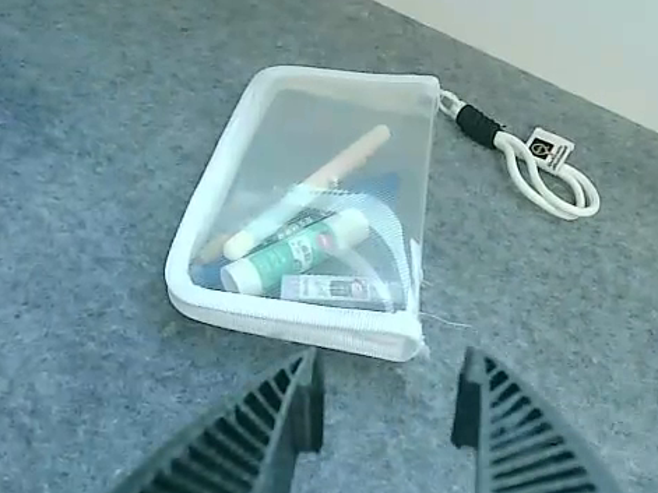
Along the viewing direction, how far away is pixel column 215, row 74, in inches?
17.7 in.
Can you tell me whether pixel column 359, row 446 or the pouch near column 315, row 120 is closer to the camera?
Pixel column 359, row 446.
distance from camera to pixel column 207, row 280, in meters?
0.326 m.
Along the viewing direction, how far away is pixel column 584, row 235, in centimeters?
38.4 cm.
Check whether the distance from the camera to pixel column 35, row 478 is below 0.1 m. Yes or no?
No.
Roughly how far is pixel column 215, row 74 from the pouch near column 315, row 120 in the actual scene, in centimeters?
8.2 cm.
